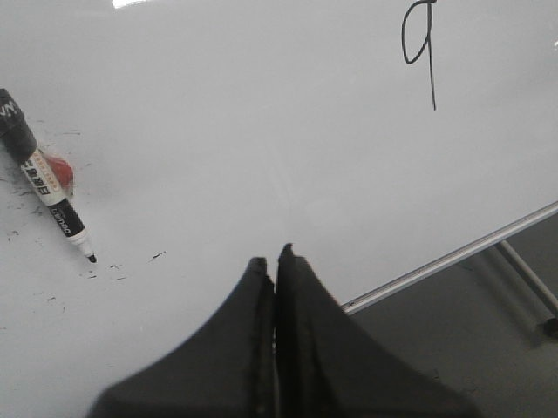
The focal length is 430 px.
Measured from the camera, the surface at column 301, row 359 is 7.8cm away.
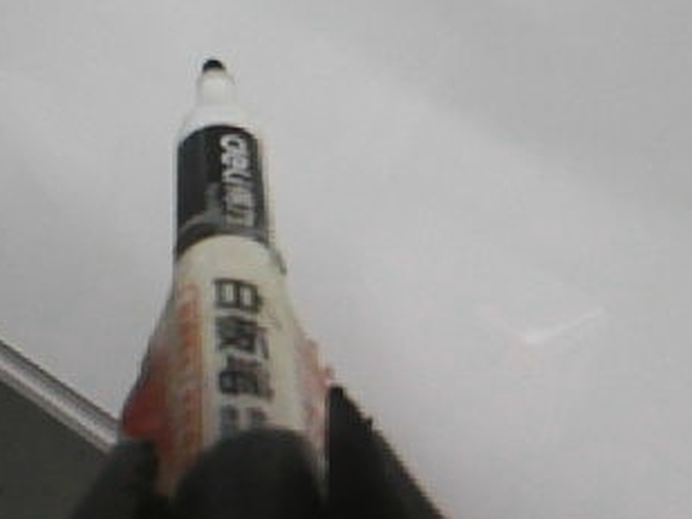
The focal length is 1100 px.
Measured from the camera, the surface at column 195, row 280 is 13.2cm away.
